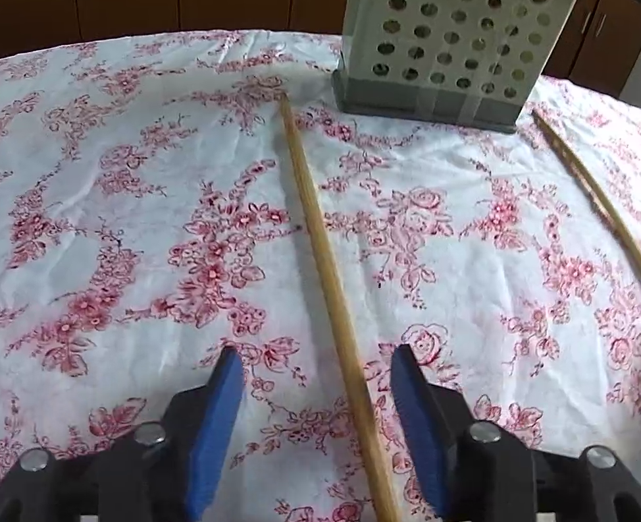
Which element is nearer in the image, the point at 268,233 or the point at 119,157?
the point at 268,233

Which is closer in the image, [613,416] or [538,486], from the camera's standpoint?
[538,486]

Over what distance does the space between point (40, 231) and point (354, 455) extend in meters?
0.163

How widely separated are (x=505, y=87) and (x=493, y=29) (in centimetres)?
4.5

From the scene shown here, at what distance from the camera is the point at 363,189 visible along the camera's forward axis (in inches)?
7.66

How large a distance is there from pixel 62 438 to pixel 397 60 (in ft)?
0.799

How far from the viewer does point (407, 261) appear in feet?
0.555

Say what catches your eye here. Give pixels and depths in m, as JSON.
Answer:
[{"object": "grey-green perforated utensil holder", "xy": [458, 25], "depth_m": 0.191}]

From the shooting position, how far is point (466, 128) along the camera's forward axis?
0.248 m

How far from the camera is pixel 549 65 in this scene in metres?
1.344

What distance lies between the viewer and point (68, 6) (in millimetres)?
1001

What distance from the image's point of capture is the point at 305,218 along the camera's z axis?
0.581 ft

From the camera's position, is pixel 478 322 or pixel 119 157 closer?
pixel 478 322

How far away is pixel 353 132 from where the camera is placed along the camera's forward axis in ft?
0.742

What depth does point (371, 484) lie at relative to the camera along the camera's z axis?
112mm

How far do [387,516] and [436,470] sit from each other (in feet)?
0.157

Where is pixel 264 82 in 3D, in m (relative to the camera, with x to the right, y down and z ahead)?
(-0.038, -0.119, 0.251)

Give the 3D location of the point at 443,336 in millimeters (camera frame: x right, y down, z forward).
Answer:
(47, 29, 148)
